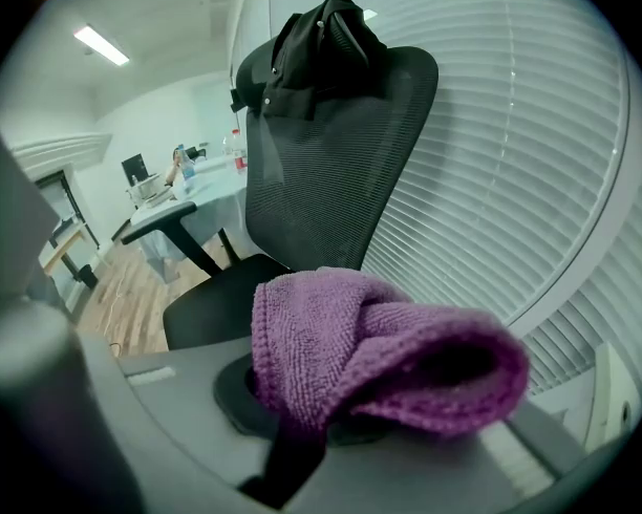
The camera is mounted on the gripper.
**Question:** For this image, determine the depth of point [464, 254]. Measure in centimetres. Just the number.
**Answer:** 23.0

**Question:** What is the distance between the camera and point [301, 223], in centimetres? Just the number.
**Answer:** 37.2

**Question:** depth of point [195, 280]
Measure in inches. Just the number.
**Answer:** 46.0

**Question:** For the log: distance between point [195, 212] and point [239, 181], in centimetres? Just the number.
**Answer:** 26.4

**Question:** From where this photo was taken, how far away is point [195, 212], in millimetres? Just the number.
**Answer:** 427

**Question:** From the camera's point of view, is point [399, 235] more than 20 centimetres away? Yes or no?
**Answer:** Yes.

